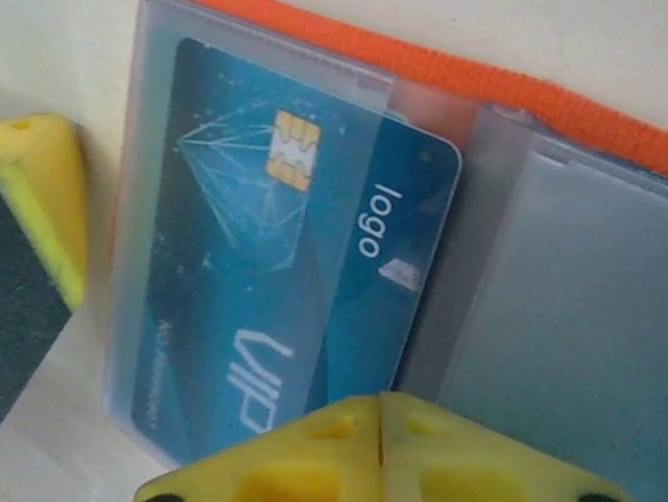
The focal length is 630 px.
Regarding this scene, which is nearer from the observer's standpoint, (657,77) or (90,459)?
(657,77)

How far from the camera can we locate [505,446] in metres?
0.075

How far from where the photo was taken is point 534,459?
0.237ft

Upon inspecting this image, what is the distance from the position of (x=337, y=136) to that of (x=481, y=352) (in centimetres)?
4.1

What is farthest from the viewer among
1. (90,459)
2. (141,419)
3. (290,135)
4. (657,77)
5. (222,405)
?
(90,459)

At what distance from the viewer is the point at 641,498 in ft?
0.295

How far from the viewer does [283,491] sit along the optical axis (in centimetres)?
7.6

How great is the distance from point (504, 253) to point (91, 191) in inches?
3.89

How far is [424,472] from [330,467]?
0.42 inches

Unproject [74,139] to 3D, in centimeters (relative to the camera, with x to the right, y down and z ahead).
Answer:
(-5.6, -2.4, 13.8)

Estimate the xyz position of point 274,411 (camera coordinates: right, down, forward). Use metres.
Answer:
(-0.012, 0.031, 0.127)

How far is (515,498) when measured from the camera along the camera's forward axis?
71 mm

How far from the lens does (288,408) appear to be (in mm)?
124

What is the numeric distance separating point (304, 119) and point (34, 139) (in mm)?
56

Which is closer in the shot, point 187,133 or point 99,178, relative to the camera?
point 187,133

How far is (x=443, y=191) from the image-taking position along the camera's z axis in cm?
9.2

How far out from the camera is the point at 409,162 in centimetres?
9.4

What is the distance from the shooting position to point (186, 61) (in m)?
0.114

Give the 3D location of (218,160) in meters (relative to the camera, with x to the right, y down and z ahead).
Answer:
(-0.021, -0.017, 0.116)

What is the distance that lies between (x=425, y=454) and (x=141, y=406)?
0.324 ft

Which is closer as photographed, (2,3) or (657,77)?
(657,77)

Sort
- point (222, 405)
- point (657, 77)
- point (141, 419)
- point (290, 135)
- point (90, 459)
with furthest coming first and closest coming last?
point (90, 459) > point (141, 419) > point (222, 405) > point (290, 135) > point (657, 77)
